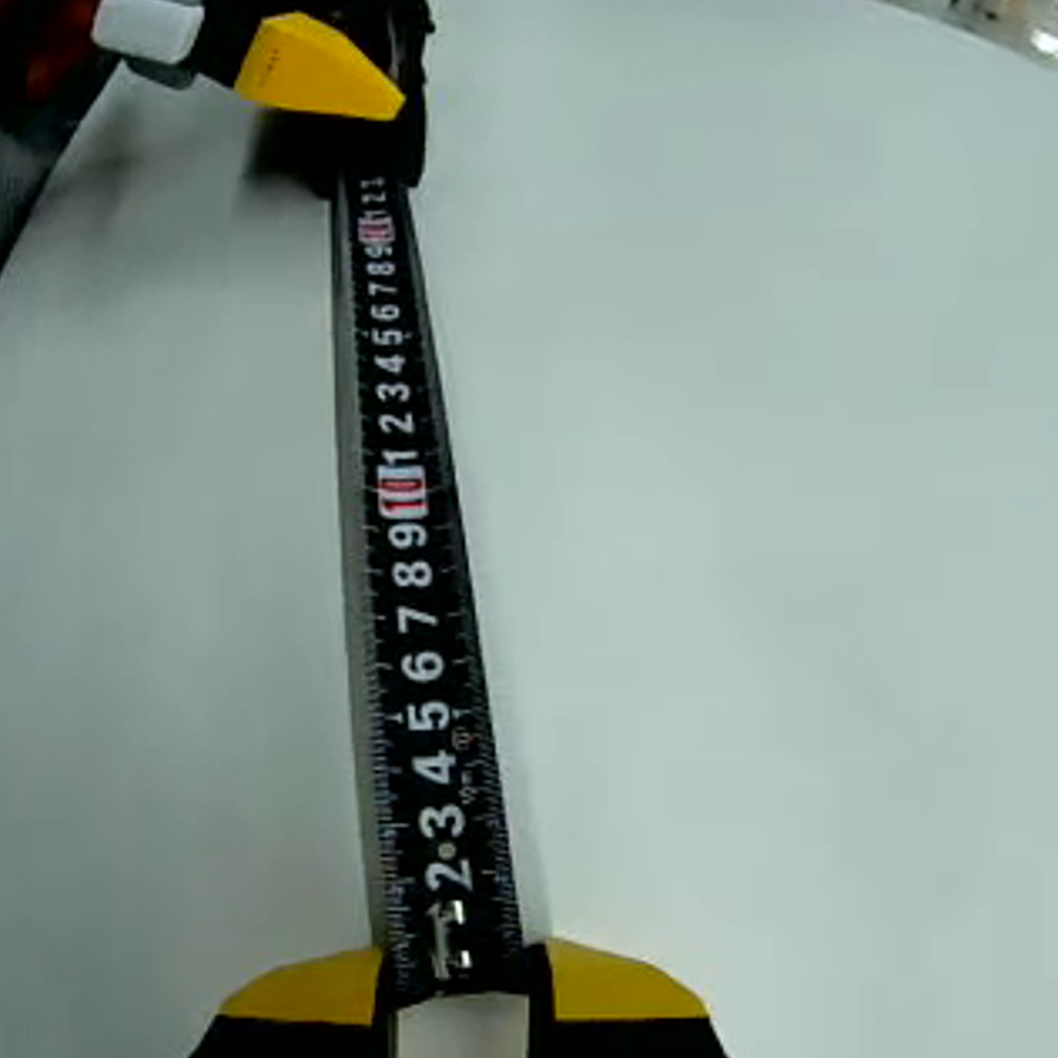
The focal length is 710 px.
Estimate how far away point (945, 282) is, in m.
0.199
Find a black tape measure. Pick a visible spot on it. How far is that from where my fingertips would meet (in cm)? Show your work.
Where the fingertips would meet: pixel (484, 921), depth ≈ 12.5 cm
Black tape measure: pixel (450, 919), depth ≈ 10.8 cm
Ahead = object depth - fingertip depth = 10.8 - 12.5 = -1.7 cm
Right of the fingertips ≈ -0.6 cm
Down from the fingertips ≈ -0.9 cm
Straight-line distance = √(ahead² + right² + down²) = √((-1.7)² + (-0.6)² + (-0.9)²) = 2.0 cm
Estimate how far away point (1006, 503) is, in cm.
16.4
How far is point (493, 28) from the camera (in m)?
0.271
